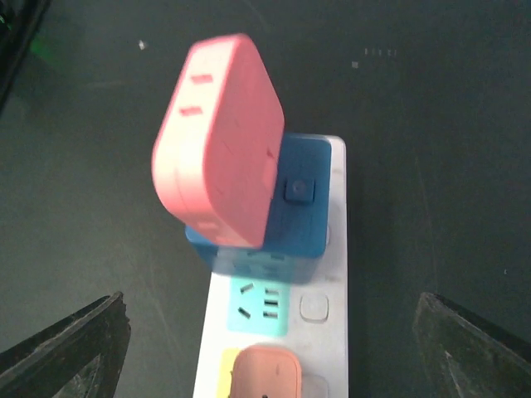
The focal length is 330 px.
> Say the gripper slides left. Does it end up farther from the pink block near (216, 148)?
No
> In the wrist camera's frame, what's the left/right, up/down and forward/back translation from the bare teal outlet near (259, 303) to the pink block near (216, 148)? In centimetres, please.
Left by 1.1 cm / up by 7.2 cm / back by 8.9 cm
